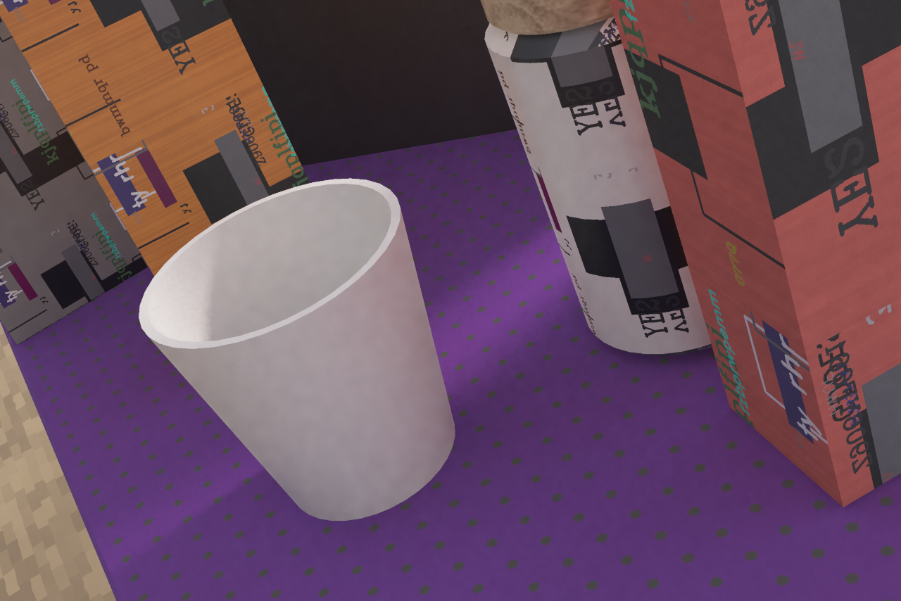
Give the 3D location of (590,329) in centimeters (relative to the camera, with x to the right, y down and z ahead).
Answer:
(4.9, 1.0, 41.1)

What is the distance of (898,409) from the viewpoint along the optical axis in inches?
12.15

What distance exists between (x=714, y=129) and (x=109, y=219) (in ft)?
1.24

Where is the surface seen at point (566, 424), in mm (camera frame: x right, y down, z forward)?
(38, 40, 385)

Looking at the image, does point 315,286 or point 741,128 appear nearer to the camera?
point 741,128

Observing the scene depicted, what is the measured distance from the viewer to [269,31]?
58.3 cm

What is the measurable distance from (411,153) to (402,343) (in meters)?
0.25

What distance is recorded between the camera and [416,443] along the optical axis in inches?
14.76

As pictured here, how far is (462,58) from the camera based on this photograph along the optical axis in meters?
0.56

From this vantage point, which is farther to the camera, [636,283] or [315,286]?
[315,286]

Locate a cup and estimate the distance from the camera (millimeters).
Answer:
(322,367), 340 millimeters

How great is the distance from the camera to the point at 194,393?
48.2 centimetres

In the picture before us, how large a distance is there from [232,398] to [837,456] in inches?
6.67

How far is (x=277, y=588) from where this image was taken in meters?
0.37

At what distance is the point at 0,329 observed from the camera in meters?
2.12

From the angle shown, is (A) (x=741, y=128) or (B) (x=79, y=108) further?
(B) (x=79, y=108)

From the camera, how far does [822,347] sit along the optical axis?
29.0 cm

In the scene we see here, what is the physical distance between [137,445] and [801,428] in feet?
0.86
